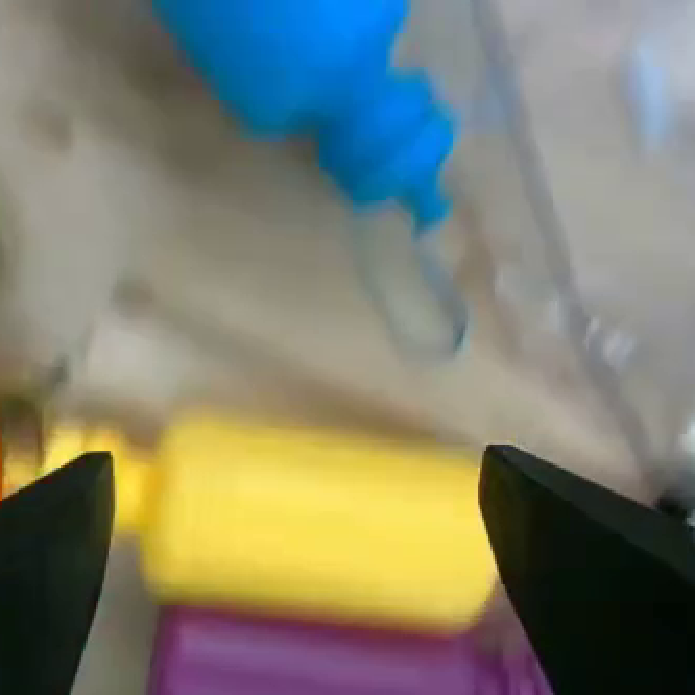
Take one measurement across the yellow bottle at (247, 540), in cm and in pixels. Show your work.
Real size ≈ 7.5 cm
Edges: (239, 608), (262, 426)
Apparent size = √((262 - 239)² + (608 - 426)²) = 183 px
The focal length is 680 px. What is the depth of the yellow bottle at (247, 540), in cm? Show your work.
Distance from the camera = focal length · real size / apparent size = 680 · 7.5 / 183 = 27.9 cm
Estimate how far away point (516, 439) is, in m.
0.326
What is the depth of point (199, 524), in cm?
25.5
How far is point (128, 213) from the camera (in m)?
0.287
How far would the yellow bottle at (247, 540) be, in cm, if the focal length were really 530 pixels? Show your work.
Distance from the camera = focal length · real size / apparent size = 530 · 7.5 / 183 = 21.7 cm
